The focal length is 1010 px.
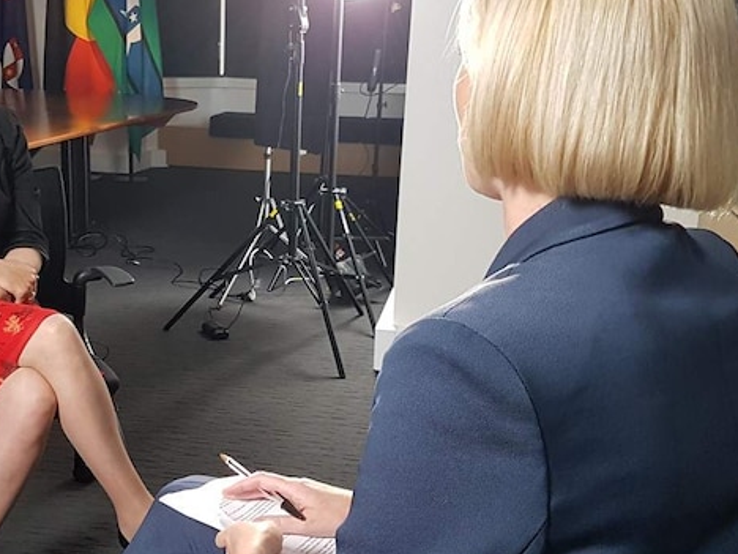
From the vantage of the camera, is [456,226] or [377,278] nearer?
[456,226]

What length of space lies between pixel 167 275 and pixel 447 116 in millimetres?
1800

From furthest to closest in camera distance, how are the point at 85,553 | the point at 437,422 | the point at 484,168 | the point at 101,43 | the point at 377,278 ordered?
the point at 101,43 > the point at 377,278 > the point at 85,553 > the point at 484,168 > the point at 437,422

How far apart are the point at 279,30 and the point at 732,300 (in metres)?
2.83

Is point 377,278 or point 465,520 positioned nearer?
point 465,520

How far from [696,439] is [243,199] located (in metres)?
5.55

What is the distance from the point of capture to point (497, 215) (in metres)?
3.12

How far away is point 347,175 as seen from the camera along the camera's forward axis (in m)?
6.93

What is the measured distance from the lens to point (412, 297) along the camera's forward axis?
323 centimetres

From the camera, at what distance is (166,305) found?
3917 millimetres

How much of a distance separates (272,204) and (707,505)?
113 inches

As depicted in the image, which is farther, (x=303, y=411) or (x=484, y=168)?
(x=303, y=411)

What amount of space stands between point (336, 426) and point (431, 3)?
1276 millimetres

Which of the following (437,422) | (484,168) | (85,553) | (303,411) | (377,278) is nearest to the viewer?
(437,422)

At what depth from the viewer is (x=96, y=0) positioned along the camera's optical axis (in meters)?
6.23

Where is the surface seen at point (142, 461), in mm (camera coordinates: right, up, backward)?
(-578, -472, -2546)

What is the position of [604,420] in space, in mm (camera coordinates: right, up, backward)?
(167, -102, -739)

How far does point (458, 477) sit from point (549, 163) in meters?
0.26

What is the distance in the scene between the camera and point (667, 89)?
0.79 meters

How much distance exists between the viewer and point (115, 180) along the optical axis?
6687 mm

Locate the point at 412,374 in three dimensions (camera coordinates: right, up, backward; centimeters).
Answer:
(3, -7, -73)

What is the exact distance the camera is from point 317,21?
12.3 ft

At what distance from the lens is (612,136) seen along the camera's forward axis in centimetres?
78
